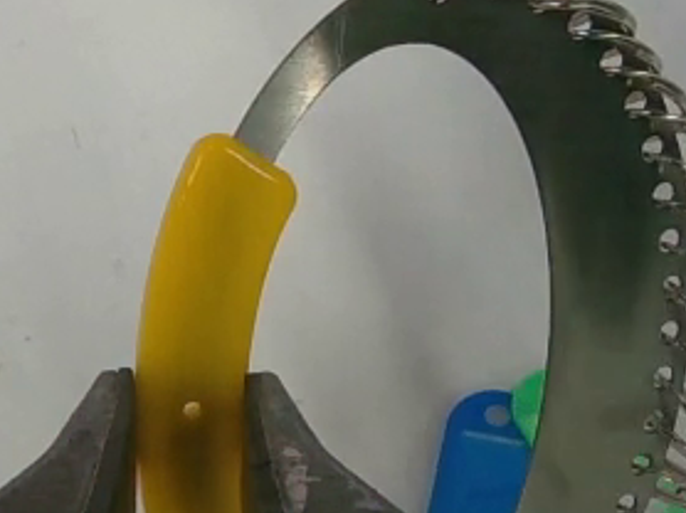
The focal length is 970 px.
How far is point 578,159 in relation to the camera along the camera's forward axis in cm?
15.0

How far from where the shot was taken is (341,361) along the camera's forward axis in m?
0.242

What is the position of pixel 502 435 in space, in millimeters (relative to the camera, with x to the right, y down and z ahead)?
(35, 40, 220)

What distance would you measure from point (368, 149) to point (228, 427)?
0.437ft

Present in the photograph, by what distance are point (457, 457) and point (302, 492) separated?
12.9 cm

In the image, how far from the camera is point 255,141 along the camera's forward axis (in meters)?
0.139

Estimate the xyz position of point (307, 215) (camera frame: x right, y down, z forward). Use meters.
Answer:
(-0.010, -0.011, 0.255)

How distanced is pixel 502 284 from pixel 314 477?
150 mm

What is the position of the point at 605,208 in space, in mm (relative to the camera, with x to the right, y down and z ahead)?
(39, -7, 153)

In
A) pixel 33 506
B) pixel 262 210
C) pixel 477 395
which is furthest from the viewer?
pixel 477 395

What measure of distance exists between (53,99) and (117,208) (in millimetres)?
43

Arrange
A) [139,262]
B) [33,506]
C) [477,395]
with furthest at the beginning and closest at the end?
1. [139,262]
2. [477,395]
3. [33,506]

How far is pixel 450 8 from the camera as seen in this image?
0.461ft

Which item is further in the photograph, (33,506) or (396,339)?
(396,339)

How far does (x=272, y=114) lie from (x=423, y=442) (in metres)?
0.118

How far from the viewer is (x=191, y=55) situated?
0.904 feet

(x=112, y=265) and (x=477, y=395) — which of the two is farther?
(x=112, y=265)

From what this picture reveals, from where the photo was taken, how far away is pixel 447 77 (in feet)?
0.866

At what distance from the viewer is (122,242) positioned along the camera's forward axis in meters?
0.259

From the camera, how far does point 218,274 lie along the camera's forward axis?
0.449 ft

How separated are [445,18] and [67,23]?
0.583 feet

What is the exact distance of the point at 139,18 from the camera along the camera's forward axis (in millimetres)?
282
